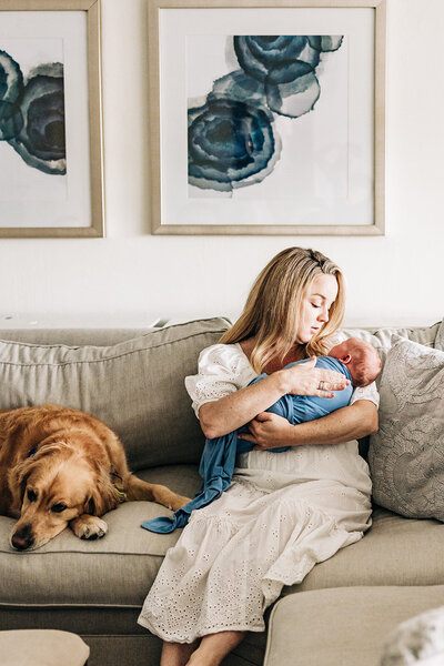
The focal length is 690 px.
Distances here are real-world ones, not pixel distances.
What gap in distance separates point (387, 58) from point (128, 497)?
188cm

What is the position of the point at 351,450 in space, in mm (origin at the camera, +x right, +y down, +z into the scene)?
(353, 320, 1896)

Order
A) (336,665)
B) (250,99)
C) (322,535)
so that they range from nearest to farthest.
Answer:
1. (336,665)
2. (322,535)
3. (250,99)

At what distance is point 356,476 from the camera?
1.85 metres

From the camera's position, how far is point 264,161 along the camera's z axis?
8.78 ft

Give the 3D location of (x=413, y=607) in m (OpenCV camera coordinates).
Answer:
(0.34, 0.48, 1.22)

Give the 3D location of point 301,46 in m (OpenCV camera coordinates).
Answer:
(0.30, -1.09, 2.63)

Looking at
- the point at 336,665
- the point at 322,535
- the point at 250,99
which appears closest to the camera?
the point at 336,665

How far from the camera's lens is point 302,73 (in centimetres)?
264

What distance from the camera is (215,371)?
1.94 meters

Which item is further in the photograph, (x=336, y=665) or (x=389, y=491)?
(x=389, y=491)

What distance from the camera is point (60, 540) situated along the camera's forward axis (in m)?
1.71

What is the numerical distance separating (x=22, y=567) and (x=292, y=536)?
64cm

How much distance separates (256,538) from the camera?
5.26 ft

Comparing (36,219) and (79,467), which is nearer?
(79,467)

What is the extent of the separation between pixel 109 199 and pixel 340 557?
1711 millimetres

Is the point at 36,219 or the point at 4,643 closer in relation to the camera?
the point at 4,643

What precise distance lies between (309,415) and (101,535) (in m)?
0.61

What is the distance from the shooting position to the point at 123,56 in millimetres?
2678

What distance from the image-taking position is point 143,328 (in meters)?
2.41

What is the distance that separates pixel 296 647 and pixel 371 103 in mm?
2091

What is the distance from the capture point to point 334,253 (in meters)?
2.72

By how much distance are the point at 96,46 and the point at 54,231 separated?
2.37 ft
